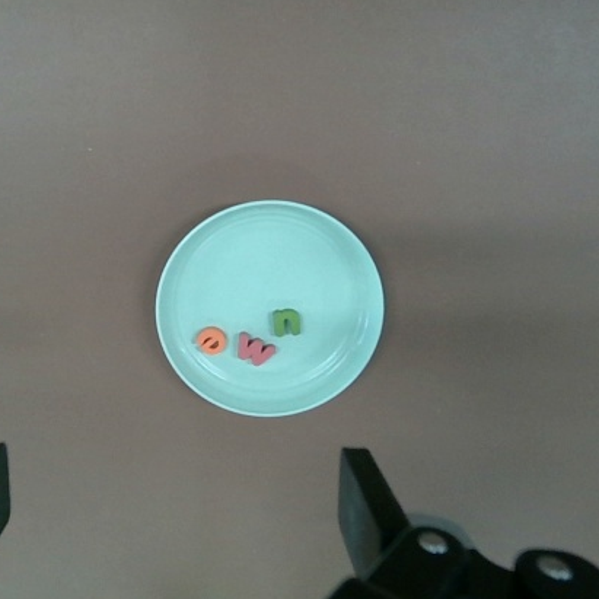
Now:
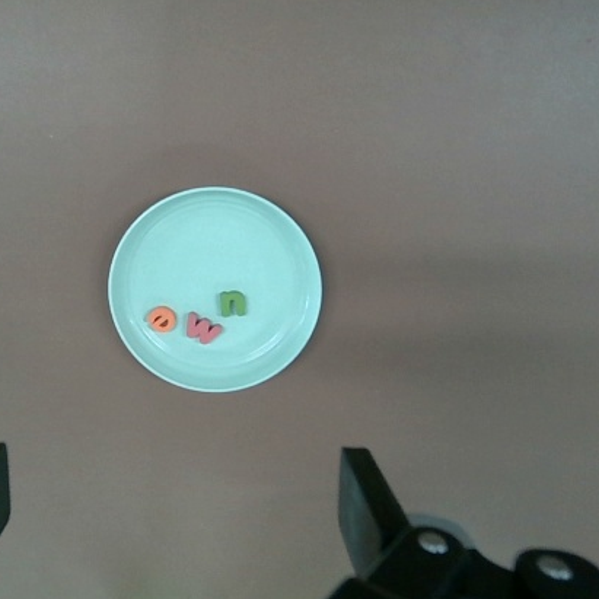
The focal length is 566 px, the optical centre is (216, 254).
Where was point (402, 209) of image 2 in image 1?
[468, 217]
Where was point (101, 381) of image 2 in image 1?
[147, 406]
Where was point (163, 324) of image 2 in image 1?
[213, 346]
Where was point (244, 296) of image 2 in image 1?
[298, 314]
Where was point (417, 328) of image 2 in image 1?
[484, 343]
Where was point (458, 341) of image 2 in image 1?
[527, 356]
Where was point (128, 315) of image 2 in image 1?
[177, 338]
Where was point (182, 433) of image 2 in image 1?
[234, 459]
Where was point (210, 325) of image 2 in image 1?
[263, 346]
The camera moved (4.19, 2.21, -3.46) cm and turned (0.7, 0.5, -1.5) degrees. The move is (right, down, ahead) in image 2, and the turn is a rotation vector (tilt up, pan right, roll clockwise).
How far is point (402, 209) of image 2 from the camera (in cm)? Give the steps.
In image 1: (468, 217)
Lens distortion: small
With the camera's turn undone = (468, 217) rotated by (-0.7, -0.5, 1.5) degrees = (463, 231)
Disparity in x = 463 − 402 = 61 px
Pixels from centre = 463 − 216 = 247 px
Depth = (focal length × move right − pixels from centre × move ahead) ÷ disparity = (566 × 4.19 − 247 × (-3.46)) ÷ 61 = (2371.54 − (-854.62)) ÷ 61 = 3226.16 ÷ 61 = 52.9 cm
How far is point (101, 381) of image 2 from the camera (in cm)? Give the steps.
In image 1: (147, 406)
Lens distortion: small
With the camera's turn undone = (147, 406) rotated by (-0.7, -0.5, 1.5) degrees = (138, 412)
Disparity in x = 138 − 101 = 37 px
Pixels from centre = 138 − 216 = -78 px
Depth = (focal length × move right − pixels from centre × move ahead) ÷ disparity = (566 × 4.19 − (-78) × (-3.46)) ÷ 37 = (2371.54 − 269.88) ÷ 37 = 2101.66 ÷ 37 = 56.8 cm
